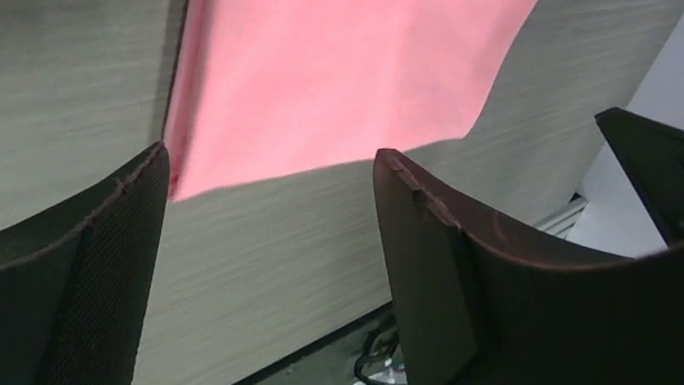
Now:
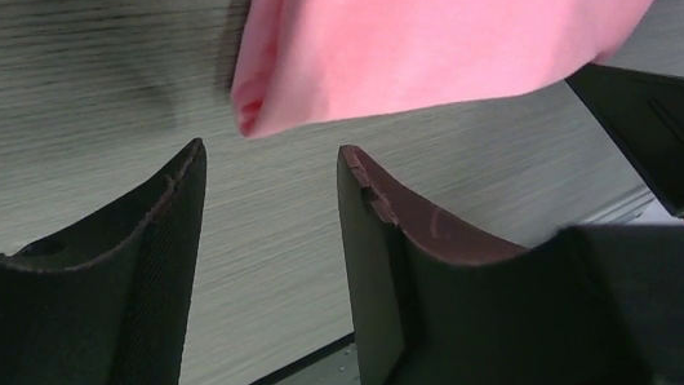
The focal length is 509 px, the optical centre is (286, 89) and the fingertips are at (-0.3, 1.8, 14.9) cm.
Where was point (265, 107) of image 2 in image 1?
[180, 180]
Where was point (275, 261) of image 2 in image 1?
[210, 292]
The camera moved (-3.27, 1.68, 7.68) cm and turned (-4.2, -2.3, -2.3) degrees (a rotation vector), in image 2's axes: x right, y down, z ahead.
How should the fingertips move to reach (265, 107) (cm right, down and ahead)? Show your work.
Same point in image 1: (180, 180)
Lens distortion: small
Corrected for the turn = (180, 180) rotated by (4.2, 2.3, 2.3) degrees = (199, 138)
Parallax in x = 199 - 265 = -66 px
Pixels from centre = 199 - 286 = -87 px
Depth = (focal length × move right - pixels from centre × move ahead) / parallax = (509 × (-3.27) - (-87) × 7.68) / (-66) = (-1664.43 - (-668.16)) / (-66) = -996.27 / (-66) = 15.1 cm
Right of the camera = (x - centre x) × depth / focal length = (265 - 286) × 15.1 / 509 = -0.6 cm
Down from the camera = (y - centre y) × depth / focal length = (107 - 89) × 15.1 / 509 = 0.5 cm
Offset = (right, down, depth) - fingertips = (-0.6, 0.5, 15.1) - (-0.3, 1.8, 14.9) = (-0.3, -1.3, 0.2) cm
Would closing now pinch that exact spot? maybe
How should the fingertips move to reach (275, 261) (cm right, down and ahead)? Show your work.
Same point in image 1: (210, 292)
Lens distortion: small
Corrected for the turn = (210, 292) rotated by (4.2, 2.3, 2.3) degrees = (225, 246)
Parallax in x = 225 - 275 = -50 px
Pixels from centre = 225 - 286 = -61 px
Depth = (focal length × move right - pixels from centre × move ahead) / parallax = (509 × (-3.27) - (-61) × 7.68) / (-50) = (-1664.43 - (-468.48)) / (-50) = -1195.95 / (-50) = 23.9 cm
Right of the camera = (x - centre x) × depth / focal length = (275 - 286) × 23.9 / 509 = -0.5 cm
Down from the camera = (y - centre y) × depth / focal length = (261 - 89) × 23.9 / 509 = 8.1 cm
Offset = (right, down, depth) - fingertips = (-0.5, 8.1, 23.9) - (-0.3, 1.8, 14.9) = (-0.2, 6.3, 9.0) cm
Would closing now pinch that exact spot? no
